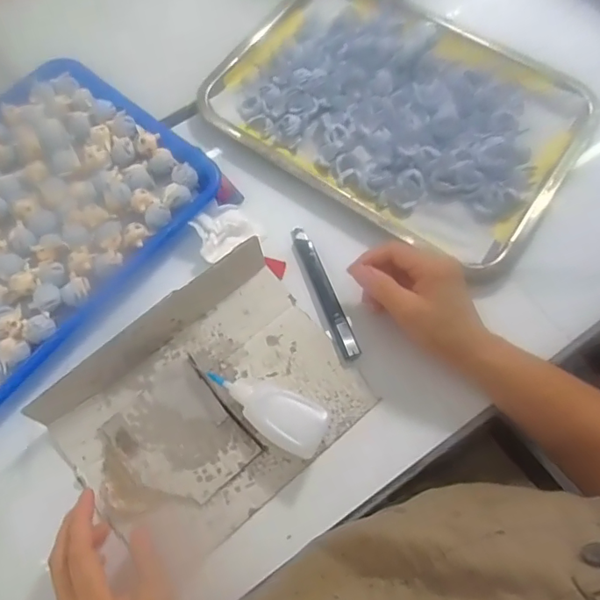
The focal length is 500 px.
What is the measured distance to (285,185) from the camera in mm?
496

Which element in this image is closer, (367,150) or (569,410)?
(569,410)

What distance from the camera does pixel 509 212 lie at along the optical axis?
1.614 feet

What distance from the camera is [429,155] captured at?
50.2cm

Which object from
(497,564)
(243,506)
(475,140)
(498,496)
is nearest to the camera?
(497,564)

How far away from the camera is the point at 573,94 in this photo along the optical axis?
1.778ft

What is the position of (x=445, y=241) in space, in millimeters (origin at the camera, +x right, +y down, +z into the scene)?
(137, -58, 506)

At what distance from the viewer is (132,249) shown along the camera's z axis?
43.5 cm

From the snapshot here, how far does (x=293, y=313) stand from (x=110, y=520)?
8.94 inches

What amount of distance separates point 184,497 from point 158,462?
0.04m

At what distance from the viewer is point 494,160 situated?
0.50 meters

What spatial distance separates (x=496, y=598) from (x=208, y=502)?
0.22 metres

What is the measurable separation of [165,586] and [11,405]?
0.19m

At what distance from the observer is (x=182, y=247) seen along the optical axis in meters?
0.45

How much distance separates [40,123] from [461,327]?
17.33 inches

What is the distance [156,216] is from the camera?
447mm

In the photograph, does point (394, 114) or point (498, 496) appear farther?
point (394, 114)

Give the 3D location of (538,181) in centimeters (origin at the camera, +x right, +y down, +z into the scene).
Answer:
(22.3, -11.5, 50.7)

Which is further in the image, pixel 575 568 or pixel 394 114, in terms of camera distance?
pixel 394 114

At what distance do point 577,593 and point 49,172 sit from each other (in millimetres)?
490

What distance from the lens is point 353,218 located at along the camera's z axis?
481 millimetres

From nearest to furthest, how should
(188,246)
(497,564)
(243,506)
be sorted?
(497,564)
(243,506)
(188,246)

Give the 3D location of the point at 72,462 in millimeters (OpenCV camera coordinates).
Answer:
(-187, 133, 388)
